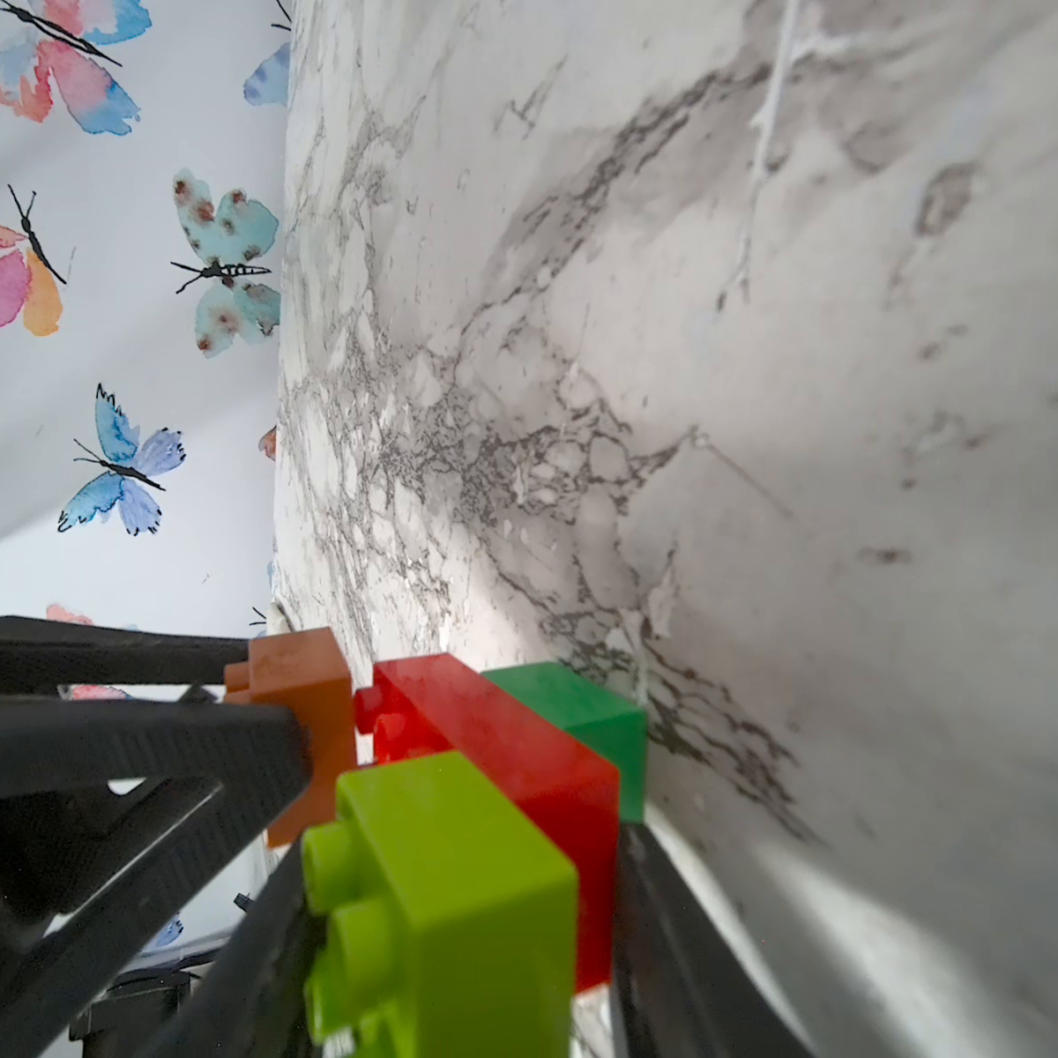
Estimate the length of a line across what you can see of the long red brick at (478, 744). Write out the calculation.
Actual size ~ 5.9 cm
Edges: (404, 659), (613, 899)
Size in the image = sqrt((613 - 404)**2 + (899 - 659)**2) = 318 px
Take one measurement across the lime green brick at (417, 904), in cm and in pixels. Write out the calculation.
Actual size ~ 3.3 cm
Edges: (308, 904), (577, 904)
Size in the image = 577 - 308 = 269 px
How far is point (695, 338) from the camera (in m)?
0.099
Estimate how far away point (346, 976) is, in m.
0.061
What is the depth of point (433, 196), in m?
0.202
